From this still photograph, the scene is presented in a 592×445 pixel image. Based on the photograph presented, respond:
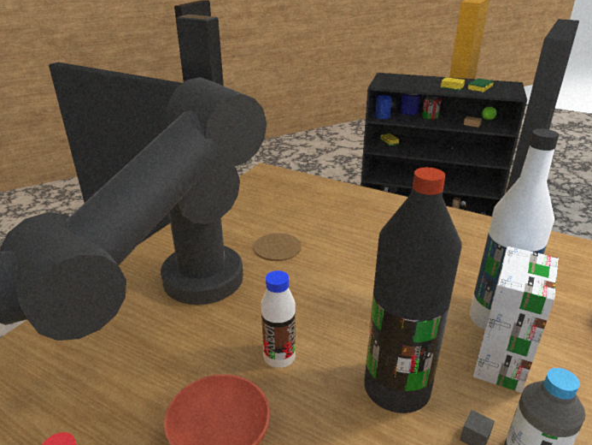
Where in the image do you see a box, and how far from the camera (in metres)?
(517, 317), 0.608 metres

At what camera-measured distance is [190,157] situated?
26.17 inches

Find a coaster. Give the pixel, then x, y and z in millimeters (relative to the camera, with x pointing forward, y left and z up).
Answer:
[277,246], at (947, 36, -46)

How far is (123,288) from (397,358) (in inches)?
12.83

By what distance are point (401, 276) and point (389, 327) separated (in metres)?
0.07

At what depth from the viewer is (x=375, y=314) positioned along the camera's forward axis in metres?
0.59

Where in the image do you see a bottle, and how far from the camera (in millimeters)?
[278, 321], 651 millimeters

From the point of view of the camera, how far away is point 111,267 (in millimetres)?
540

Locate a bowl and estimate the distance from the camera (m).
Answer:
[217,420], 0.615 m

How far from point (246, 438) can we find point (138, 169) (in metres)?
0.35

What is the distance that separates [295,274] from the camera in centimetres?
88.0

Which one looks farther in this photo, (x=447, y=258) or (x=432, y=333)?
(x=432, y=333)

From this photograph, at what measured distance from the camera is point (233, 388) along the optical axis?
63.4 cm

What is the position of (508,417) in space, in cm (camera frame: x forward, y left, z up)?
(62.6, -26.6, -24.3)

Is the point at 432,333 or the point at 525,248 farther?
the point at 525,248

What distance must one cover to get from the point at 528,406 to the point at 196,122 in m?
0.53

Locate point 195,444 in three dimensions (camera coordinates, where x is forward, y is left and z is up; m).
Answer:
(0.586, 0.120, -0.263)

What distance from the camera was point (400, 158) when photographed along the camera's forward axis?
274.5 cm

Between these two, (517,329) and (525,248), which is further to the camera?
(525,248)

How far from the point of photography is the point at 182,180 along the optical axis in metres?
0.66

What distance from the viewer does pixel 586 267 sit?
2.940ft
